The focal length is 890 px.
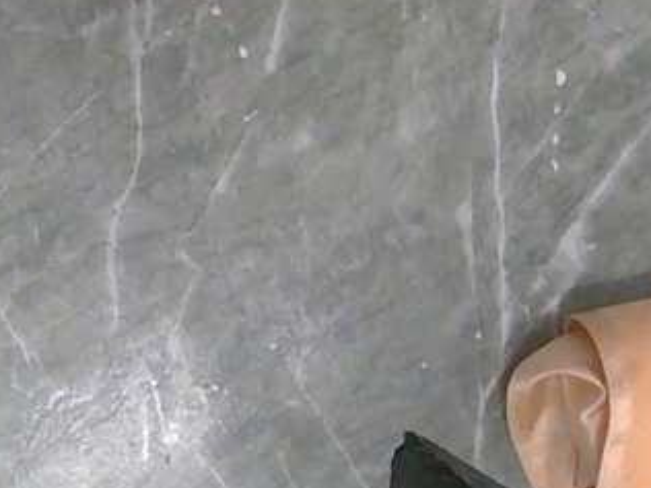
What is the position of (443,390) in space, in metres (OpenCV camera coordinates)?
(0.045, 0.057, 0.350)

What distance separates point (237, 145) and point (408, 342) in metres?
0.099

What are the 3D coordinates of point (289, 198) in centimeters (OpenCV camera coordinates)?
(-1.4, -1.6, 32.0)

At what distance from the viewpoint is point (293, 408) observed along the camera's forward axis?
1.111 feet

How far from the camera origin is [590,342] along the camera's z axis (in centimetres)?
33.6

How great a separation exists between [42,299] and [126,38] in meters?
0.095

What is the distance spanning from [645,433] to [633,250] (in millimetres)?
69

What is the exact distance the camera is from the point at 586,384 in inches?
13.09

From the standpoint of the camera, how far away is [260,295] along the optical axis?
32.5 cm

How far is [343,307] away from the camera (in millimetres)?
333

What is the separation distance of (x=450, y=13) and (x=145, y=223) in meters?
0.125

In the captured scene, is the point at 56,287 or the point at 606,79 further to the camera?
the point at 606,79

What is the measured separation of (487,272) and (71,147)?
15.8cm

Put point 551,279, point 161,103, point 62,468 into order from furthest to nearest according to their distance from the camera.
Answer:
point 551,279 > point 62,468 > point 161,103

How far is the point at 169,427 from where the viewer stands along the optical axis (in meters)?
0.329

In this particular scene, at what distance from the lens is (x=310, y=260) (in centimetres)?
32.7

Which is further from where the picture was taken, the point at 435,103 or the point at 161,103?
the point at 435,103

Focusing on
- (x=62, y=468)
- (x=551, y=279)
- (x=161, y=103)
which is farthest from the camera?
(x=551, y=279)

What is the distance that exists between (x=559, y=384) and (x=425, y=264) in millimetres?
66

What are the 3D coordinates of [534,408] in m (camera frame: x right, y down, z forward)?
(0.078, 0.063, 0.348)

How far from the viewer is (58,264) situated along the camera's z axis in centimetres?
30.7

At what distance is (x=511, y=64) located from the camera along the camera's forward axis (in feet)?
1.072
